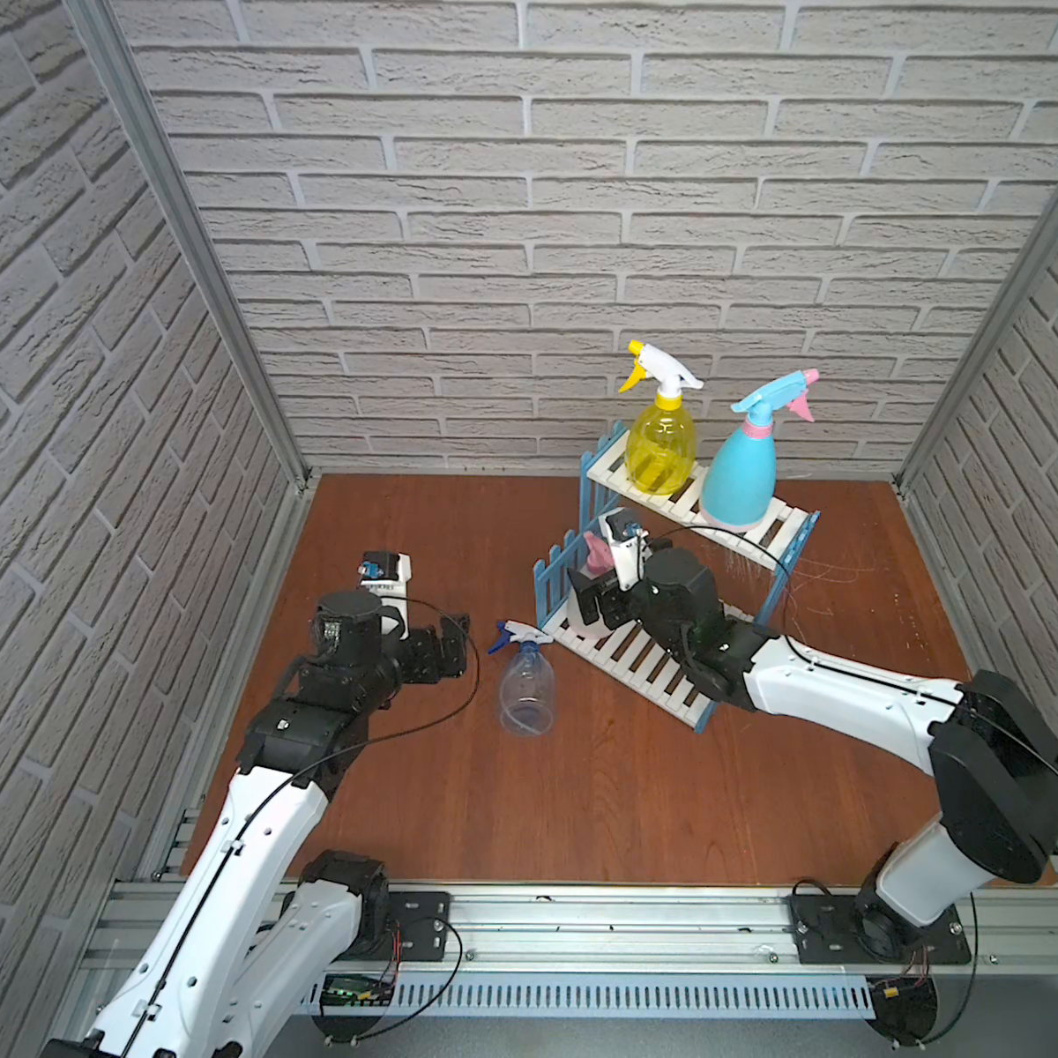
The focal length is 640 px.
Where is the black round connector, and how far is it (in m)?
(905, 1009), 0.711 m
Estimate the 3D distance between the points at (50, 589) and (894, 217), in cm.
114.0
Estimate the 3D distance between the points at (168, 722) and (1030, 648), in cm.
123.5
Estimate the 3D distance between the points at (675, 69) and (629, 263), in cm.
24.4
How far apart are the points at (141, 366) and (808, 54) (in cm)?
89.5
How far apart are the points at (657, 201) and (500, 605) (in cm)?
64.2
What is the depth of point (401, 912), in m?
0.759
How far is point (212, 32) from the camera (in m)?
0.731
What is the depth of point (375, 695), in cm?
60.1
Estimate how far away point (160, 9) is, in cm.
71.9
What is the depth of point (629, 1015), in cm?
70.4
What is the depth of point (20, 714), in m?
0.638
